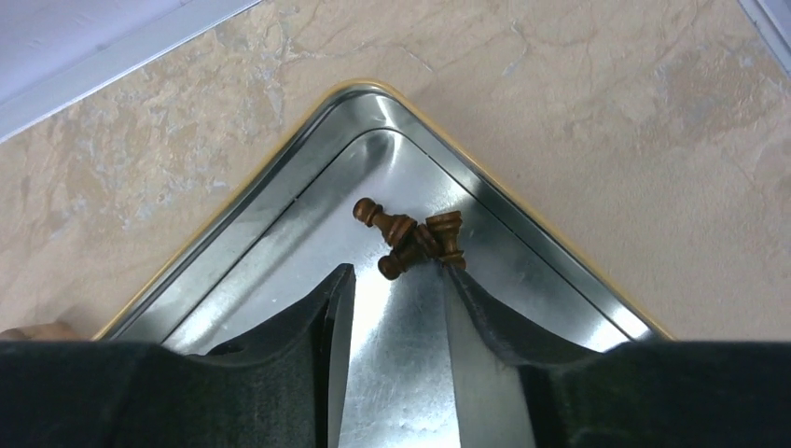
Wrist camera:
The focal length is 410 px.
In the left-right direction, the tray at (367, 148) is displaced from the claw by 15 mm to the left.
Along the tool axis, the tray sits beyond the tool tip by 69 mm.
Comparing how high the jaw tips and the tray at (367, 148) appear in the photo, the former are lower.
